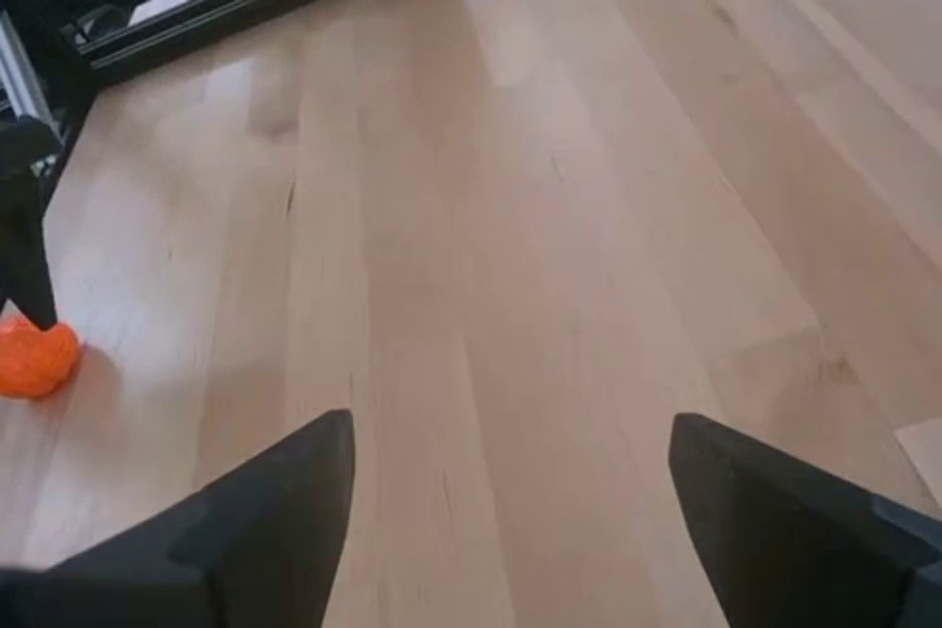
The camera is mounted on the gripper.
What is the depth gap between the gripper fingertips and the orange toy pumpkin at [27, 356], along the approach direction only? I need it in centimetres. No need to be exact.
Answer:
23 centimetres
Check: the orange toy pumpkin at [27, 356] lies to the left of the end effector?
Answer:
yep
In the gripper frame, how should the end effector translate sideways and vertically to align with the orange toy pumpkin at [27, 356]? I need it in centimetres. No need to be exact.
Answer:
left by 26 centimetres, down by 7 centimetres
